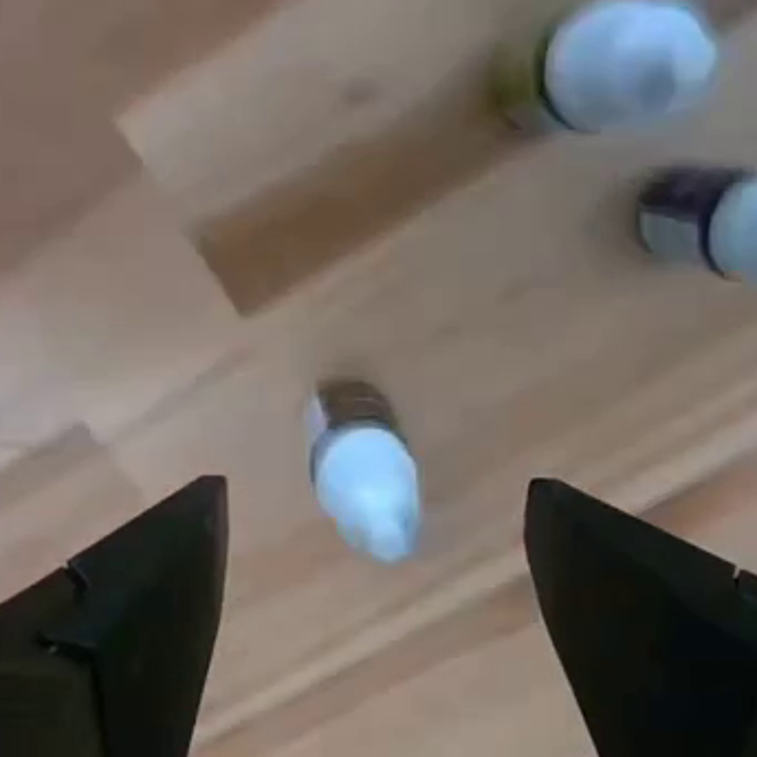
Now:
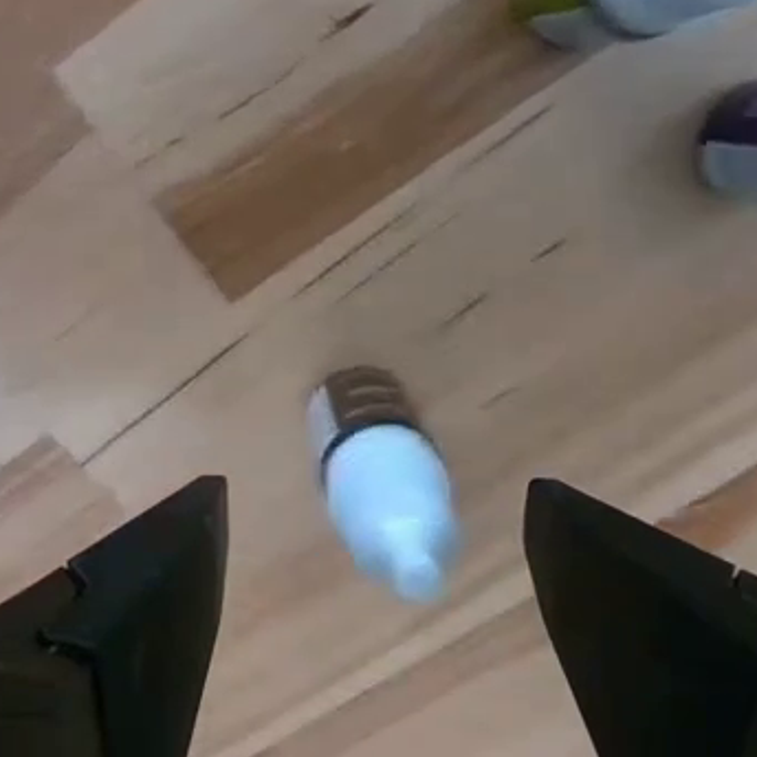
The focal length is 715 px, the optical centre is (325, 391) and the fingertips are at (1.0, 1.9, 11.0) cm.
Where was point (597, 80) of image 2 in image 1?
[551, 160]
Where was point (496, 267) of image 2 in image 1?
[468, 301]
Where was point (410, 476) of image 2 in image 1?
[388, 472]
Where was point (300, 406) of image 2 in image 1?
[297, 405]
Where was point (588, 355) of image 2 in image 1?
[545, 379]
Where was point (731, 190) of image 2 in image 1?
[662, 252]
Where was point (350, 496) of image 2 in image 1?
[337, 487]
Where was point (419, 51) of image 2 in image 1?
[412, 125]
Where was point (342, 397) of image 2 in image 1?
[332, 401]
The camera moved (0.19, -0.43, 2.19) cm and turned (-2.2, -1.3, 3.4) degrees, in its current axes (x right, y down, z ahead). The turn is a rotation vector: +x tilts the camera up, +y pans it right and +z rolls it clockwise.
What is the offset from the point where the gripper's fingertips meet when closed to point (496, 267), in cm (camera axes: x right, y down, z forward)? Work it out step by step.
Match in image 1: (468, 301)
Lens distortion: small
Corrected for the turn = (468, 301) rotated by (2.2, 1.3, -3.4) degrees = (479, 264)
Shift in x = 479 - 496 = -17 px
Pixels from centre = 479 - 325 = 154 px
Depth = (focal length · move right - pixels from centre · move ahead) / shift = (715 · 0.19 - 154 · 2.19) / (-17) = (135.85 - 337.26) / (-17) = -201.41 / (-17) = 11.8 cm
Right of the camera = (x - centre x) · depth / focal length = (496 - 325) · 11.8 / 715 = 2.8 cm
Down from the camera = (y - centre y) · depth / focal length = (267 - 391) · 11.8 / 715 = -2.0 cm
From the fingertips = (right, down, depth) - fingertips = (2.8, -2.0, 11.8) - (1.0, 1.9, 11.0) = (1.8, -3.9, 0.8) cm
Between the fingers? no
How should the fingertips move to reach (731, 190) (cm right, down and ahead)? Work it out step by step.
Match in image 1: (662, 252)
Lens distortion: small
Corrected for the turn = (662, 252) rotated by (2.2, 1.3, -3.4) degrees = (675, 201)
Shift in x = 675 - 731 = -56 px
Pixels from centre = 675 - 325 = 350 px
Depth = (focal length · move right - pixels from centre · move ahead) / shift = (715 · 0.19 - 350 · 2.19) / (-56) = (135.85 - 766.5) / (-56) = -630.65 / (-56) = 11.3 cm
Right of the camera = (x - centre x) · depth / focal length = (731 - 325) · 11.3 / 715 = 6.4 cm
Down from the camera = (y - centre y) · depth / focal length = (190 - 391) · 11.3 / 715 = -3.2 cm
From the fingertips = (right, down, depth) - fingertips = (6.4, -3.2, 11.3) - (1.0, 1.9, 11.0) = (5.4, -5.1, 0.3) cm
Between the fingers? no
